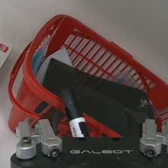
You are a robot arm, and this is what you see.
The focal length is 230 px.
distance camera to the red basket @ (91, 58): 38.0 centimetres
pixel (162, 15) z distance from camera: 32.3 centimetres
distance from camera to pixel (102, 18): 34.1 centimetres
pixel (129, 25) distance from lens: 34.1 centimetres
